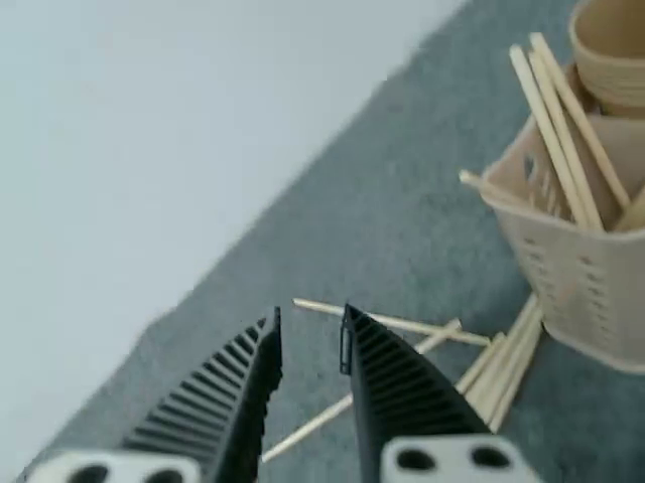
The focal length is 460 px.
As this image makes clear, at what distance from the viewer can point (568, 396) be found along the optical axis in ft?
0.90

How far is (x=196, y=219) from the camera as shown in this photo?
1.768ft

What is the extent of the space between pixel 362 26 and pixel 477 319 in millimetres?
369

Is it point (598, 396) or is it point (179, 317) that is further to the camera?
point (179, 317)

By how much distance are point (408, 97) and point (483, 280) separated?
213 mm

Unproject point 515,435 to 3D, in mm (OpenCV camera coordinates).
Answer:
(122, 119, 277)

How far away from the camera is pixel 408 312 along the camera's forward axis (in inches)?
13.43

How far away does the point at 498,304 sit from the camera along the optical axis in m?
0.32

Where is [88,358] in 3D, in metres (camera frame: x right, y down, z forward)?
(-0.244, 0.133, 0.501)

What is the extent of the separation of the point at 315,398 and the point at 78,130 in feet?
1.09

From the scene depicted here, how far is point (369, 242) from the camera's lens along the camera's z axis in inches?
15.17

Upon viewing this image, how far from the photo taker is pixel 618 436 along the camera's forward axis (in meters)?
0.26

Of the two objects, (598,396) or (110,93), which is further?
(110,93)

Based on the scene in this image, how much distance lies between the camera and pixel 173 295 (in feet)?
1.73

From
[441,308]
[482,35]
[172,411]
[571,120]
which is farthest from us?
[482,35]

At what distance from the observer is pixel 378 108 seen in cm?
46.5

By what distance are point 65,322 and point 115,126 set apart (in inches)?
9.02

